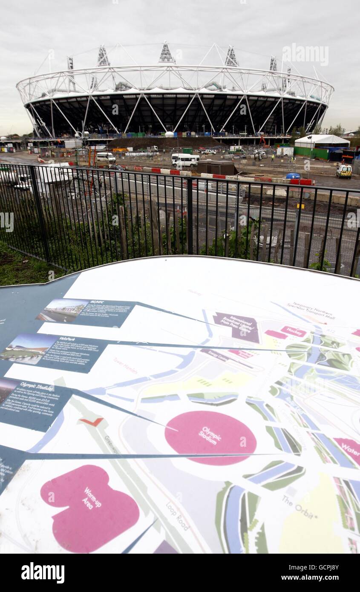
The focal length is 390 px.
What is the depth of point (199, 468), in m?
1.42
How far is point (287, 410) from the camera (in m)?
1.59
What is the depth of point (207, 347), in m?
1.91
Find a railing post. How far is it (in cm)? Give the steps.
Position in the image: (39, 212)
Edge pixels: (30, 165), (48, 262)
Size in the image = sqrt((48 - 30)^2 + (262 - 165)^2) = 99 px
Actual size: about 120.0 cm
Depth = focal length * actual size / size in the image = 390 * 120.0 / 99 = 472.7 cm
